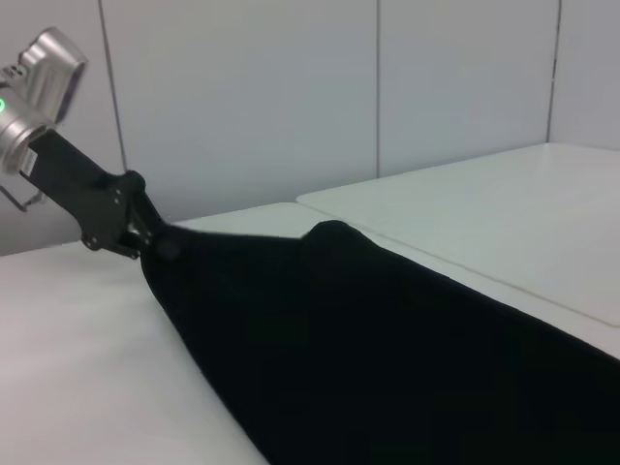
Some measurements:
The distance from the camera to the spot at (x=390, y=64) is 37 inches.
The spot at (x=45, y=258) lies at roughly 27 inches from the camera.
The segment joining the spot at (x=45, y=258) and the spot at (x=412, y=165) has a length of 24 inches.
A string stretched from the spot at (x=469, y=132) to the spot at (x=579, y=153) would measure 8 inches.
